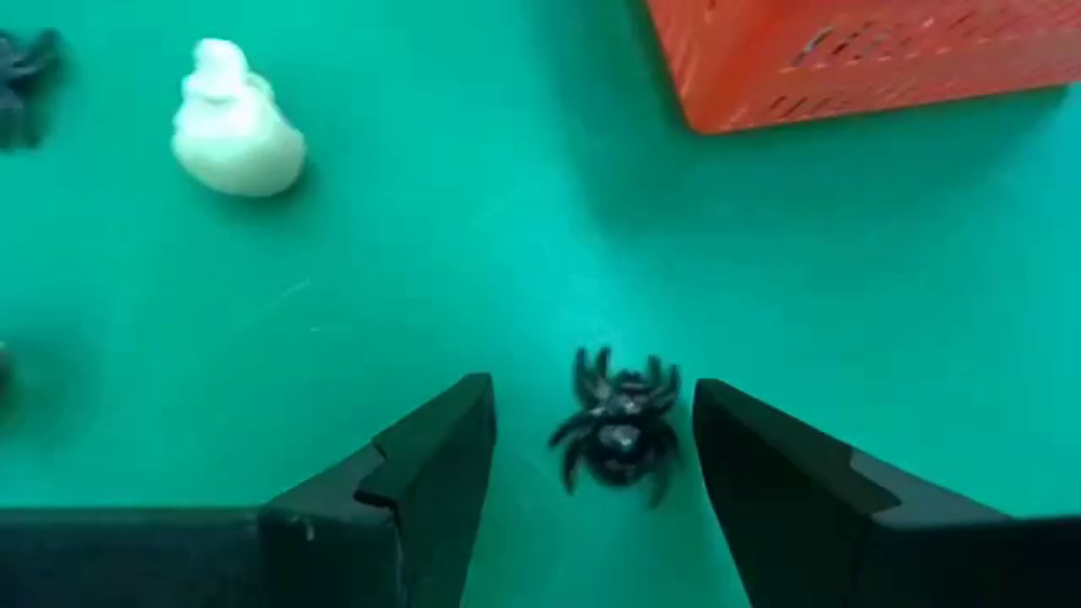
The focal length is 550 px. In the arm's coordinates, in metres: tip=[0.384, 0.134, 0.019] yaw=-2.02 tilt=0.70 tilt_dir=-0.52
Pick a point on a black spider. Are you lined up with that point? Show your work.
Black spider: pixel (620, 424)
Where the gripper would land if it went straight down: (593, 405)
Error right in the image ~ 0.006 m
Error up in the image ~ -0.004 m
Image right, in the arm's axes = (cos(yaw), sin(yaw)) = (cos(-2.02), sin(-2.02)) = (-0.434, -0.901)
Image up, in the arm's axes = (-sin(yaw), cos(yaw)) = (0.901, -0.434)
Move = error right * image right + error up * image up = 0.006 * (-0.434, -0.901) + (-0.004) * (0.901, -0.434) = (-0.006, -0.004) m
Goal = tip + move = (0.384, 0.134) + (-0.006, -0.004) = (0.378, 0.130) m
Length of the move = sqrt((-0.006)**2 + (-0.004)**2) = 0.007 m
Lined up (within 0.02 m)? 0.007 < 0.02, so yes
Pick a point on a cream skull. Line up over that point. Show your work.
Cream skull: pixel (239, 125)
Where the gripper would land if it went straight down: (593, 405)
Error right in the image ~ -0.071 m
Error up in the image ~ 0.049 m
Image right, in the arm's axes = (cos(yaw), sin(yaw)) = (cos(-2.02), sin(-2.02)) = (-0.434, -0.901)
Image up, in the arm's axes = (-sin(yaw), cos(yaw)) = (0.901, -0.434)
Move = error right * image right + error up * image up = -0.071 * (-0.434, -0.901) + 0.049 * (0.901, -0.434) = (0.075, 0.043) m
Goal = tip + move = (0.384, 0.134) + (0.075, 0.043) = (0.459, 0.177) m
Length of the move = sqrt(0.075**2 + 0.043**2) = 0.086 m
Lined up before the move (within 0.02 m)? 0.086 >= 0.02, so no
